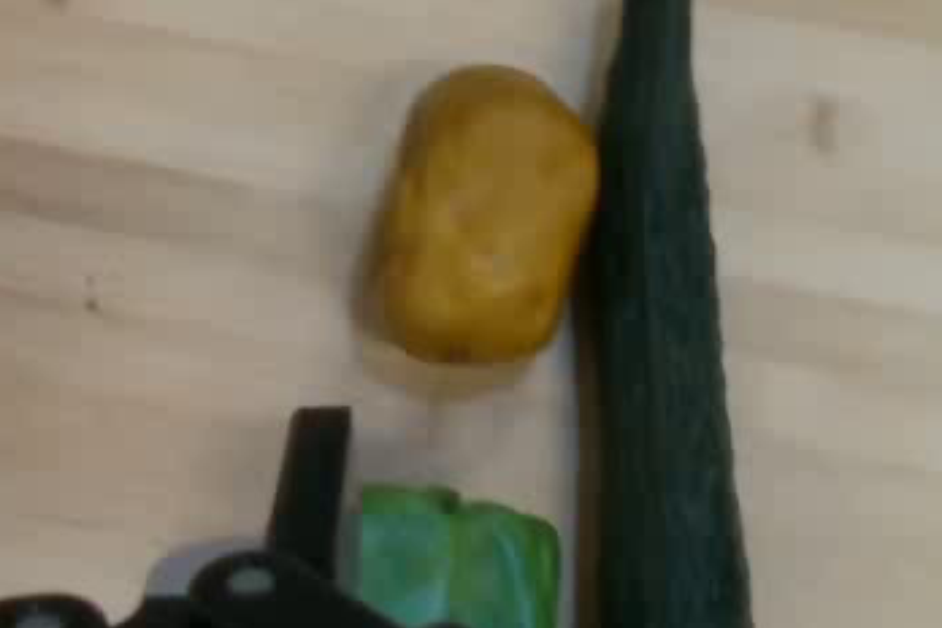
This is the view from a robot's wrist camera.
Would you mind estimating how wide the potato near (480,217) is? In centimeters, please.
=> 5.6 cm
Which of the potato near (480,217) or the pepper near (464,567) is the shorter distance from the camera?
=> the pepper
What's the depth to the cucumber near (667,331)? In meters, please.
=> 0.439 m
